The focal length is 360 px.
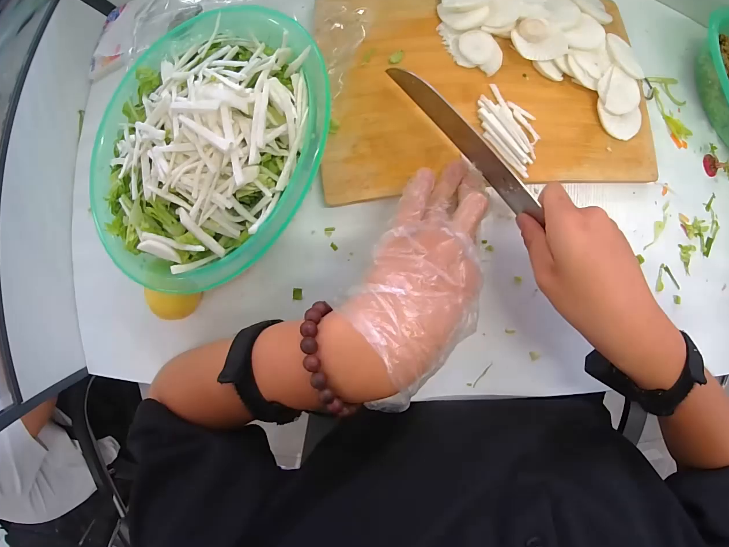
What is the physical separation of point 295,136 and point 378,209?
0.322 ft

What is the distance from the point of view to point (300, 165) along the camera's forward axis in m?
0.233

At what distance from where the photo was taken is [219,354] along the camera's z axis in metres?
0.236

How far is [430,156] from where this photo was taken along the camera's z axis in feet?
0.903

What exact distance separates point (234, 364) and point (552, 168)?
28.9cm

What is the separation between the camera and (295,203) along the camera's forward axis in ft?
0.764

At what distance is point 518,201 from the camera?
0.256 m

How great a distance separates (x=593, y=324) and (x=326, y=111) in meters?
0.228

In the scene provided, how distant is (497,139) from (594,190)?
0.361ft

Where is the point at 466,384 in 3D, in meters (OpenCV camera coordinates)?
(0.094, 0.104, 0.310)

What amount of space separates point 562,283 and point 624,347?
0.061 meters

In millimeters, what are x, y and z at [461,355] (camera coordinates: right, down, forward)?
(87, 74, 307)

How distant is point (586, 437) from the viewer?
0.849 feet

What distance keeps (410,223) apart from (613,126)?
21.6 cm

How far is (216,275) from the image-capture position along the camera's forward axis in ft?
0.807

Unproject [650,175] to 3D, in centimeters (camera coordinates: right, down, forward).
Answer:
(26.6, -10.7, 25.1)

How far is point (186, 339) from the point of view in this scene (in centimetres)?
31.4

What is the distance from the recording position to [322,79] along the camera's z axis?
0.220 metres
